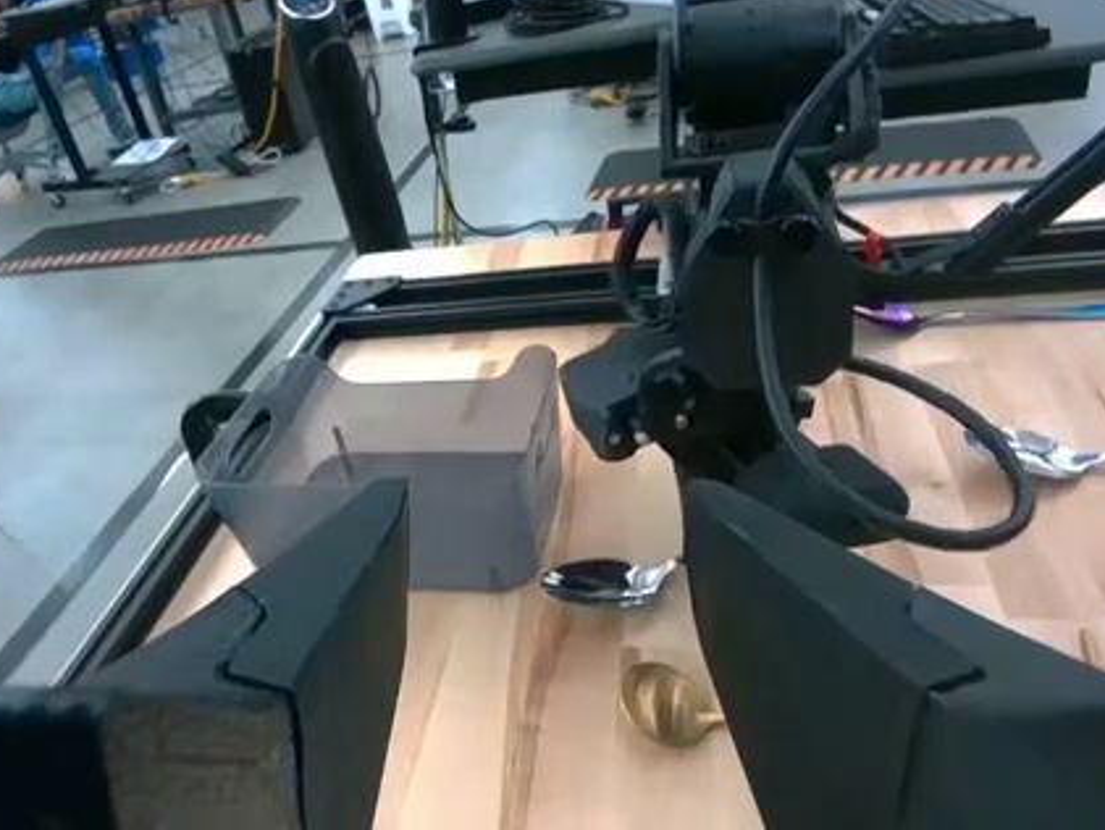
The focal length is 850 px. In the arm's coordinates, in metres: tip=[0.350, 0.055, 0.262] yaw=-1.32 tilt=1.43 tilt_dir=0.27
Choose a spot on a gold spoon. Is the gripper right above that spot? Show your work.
Gold spoon: at (670, 710)
Spot straight below the gripper: below the image
Offset right in the image ≈ 0.029 m
Offset up in the image ≈ 0.174 m
Image right, in the arm's axes = (cos(yaw), sin(yaw)) = (cos(-1.32), sin(-1.32)) = (0.248, -0.969)
Image up, in the arm's axes = (-sin(yaw), cos(yaw)) = (0.969, 0.248)
Move = offset right × image right + offset up × image up = 0.029 × (0.248, -0.969) + 0.174 × (0.969, 0.248) = (0.176, 0.015) m
Target = tip + move = (0.350, 0.055) + (0.176, 0.015) = (0.526, 0.070) m
Distance to move = √(0.176² + 0.015²) = 0.177 m
Lined up (within 0.02 m)? 0.177 ≥ 0.02, so no
